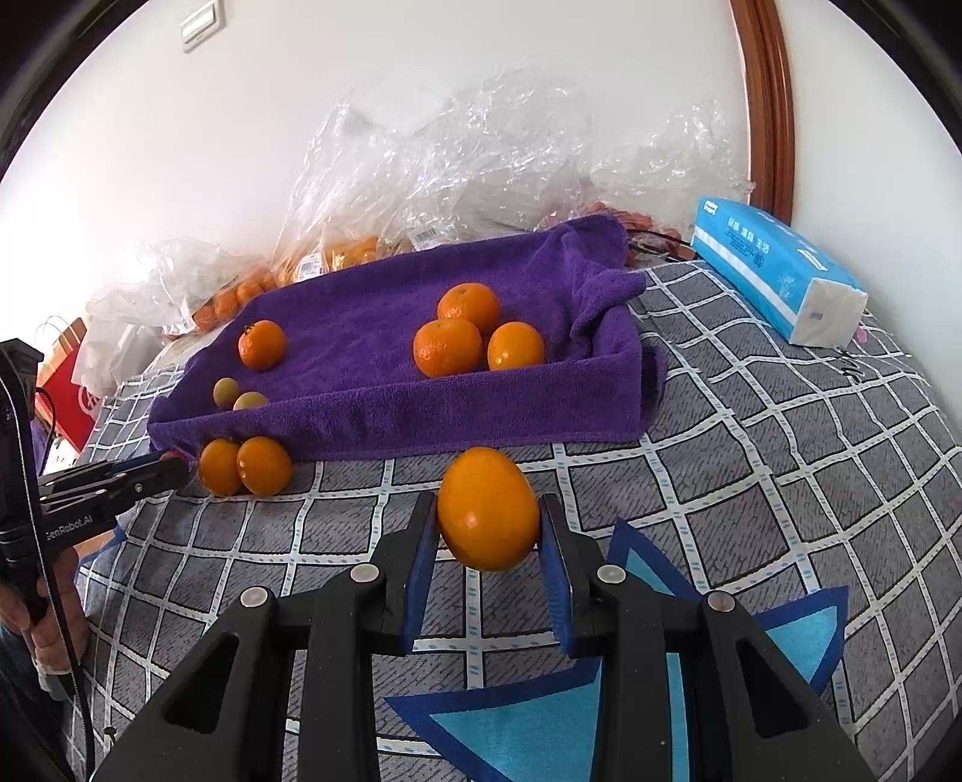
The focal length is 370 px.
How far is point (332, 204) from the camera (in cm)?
37.7
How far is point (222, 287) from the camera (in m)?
0.376
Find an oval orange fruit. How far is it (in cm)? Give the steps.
Pixel: (487, 508)
Edges: (442, 533), (531, 488)
Span in pixels = √((531 - 442)² + (533 - 488)²) = 100 px
Physical span ≈ 3.0 cm
Distance = focal length · physical span / span in pixels = 370 · 3.0 / 100 = 11.1 cm
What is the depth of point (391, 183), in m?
0.370
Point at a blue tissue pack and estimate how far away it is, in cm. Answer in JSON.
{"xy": [779, 270], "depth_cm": 18.0}
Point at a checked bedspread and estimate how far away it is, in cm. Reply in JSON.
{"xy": [782, 481], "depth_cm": 12.5}
